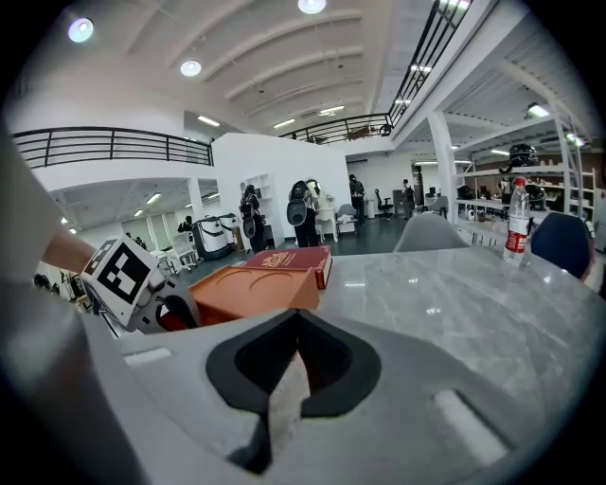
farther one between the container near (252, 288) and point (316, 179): point (316, 179)
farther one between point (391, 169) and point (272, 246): point (391, 169)
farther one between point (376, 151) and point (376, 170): point (376, 170)
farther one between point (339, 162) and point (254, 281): point (339, 162)
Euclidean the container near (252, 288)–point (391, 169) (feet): 19.2
